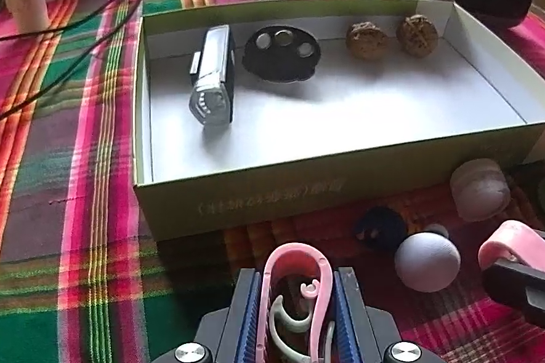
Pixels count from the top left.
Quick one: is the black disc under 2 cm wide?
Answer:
No
